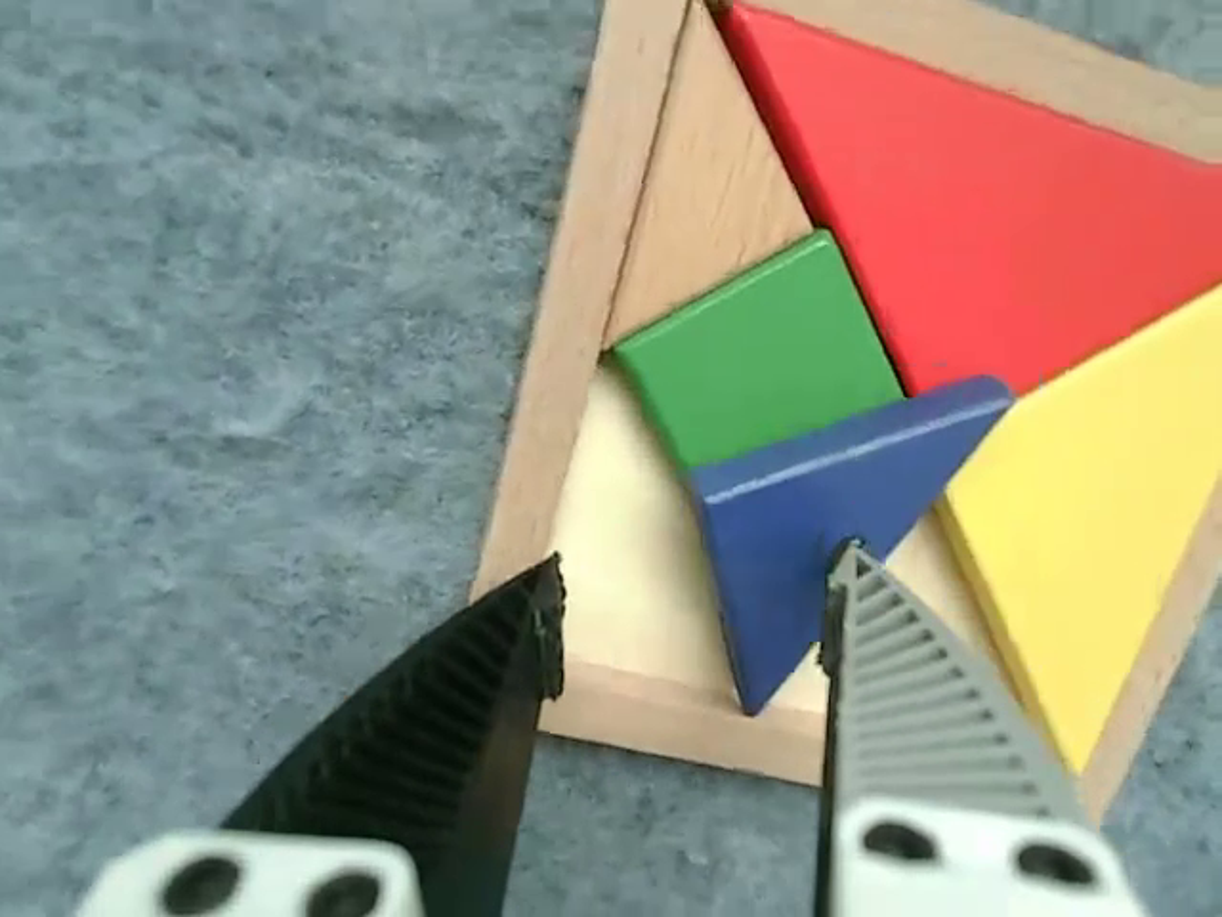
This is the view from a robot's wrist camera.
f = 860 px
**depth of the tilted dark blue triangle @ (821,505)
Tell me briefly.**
It's 5 inches away.

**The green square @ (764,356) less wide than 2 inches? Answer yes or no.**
Yes.

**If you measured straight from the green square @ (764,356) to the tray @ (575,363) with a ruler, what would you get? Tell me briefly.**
Approximately 1 inch.

